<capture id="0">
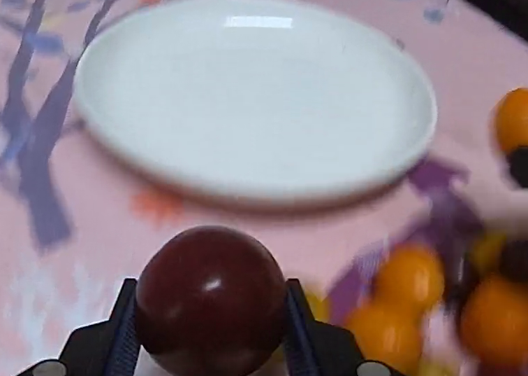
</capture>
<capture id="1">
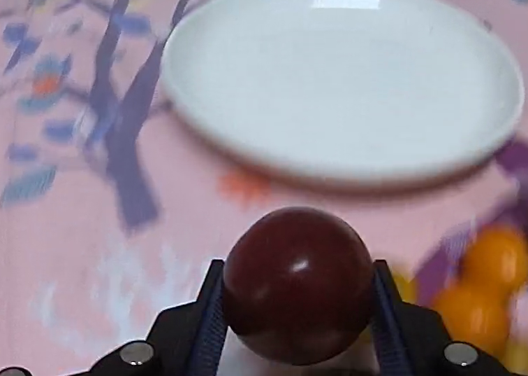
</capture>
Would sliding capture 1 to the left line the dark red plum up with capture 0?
Yes
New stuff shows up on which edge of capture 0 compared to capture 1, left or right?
Right
